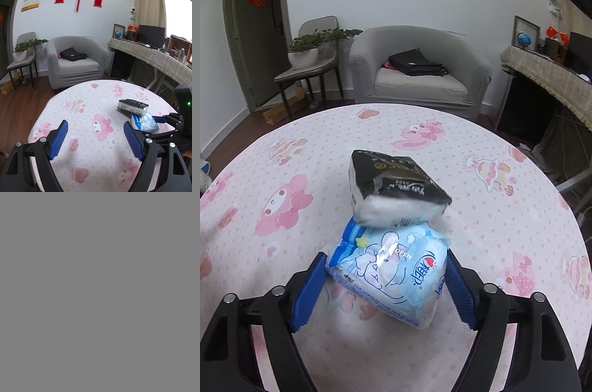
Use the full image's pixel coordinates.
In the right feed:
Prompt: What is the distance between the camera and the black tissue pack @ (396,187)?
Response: 102 millimetres

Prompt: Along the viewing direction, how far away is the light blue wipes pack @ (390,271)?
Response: 93 millimetres

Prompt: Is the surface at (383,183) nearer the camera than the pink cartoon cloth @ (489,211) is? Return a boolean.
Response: True

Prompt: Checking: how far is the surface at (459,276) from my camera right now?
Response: 85 millimetres

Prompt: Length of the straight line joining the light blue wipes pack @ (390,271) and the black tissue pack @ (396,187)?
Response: 46 millimetres

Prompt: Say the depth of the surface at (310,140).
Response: 204 millimetres

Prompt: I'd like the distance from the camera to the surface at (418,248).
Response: 99 millimetres

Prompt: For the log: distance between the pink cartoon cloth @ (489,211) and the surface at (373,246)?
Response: 106 millimetres

